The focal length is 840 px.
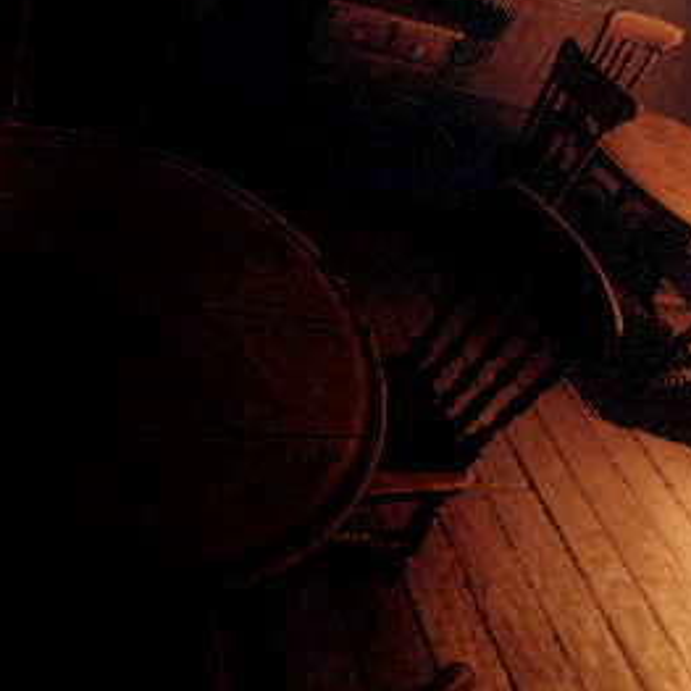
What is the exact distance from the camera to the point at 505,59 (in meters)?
5.92

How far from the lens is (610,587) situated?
323 centimetres

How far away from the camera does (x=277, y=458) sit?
1.85 metres

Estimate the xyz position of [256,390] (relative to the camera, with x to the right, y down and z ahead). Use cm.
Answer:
(-21, 9, 195)

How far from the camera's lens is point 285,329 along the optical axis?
7.00 feet

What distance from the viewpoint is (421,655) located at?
2.69 meters

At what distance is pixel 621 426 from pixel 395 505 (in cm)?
139

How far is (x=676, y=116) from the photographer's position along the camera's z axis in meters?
6.98

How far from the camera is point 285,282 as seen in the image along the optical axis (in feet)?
7.42

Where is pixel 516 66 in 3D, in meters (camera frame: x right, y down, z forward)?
(1.24, -2.07, 6.01)

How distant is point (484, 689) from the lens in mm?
2713

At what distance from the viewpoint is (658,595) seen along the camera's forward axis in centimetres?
331

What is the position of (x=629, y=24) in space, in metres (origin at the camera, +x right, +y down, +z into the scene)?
(1.63, -1.87, 4.72)
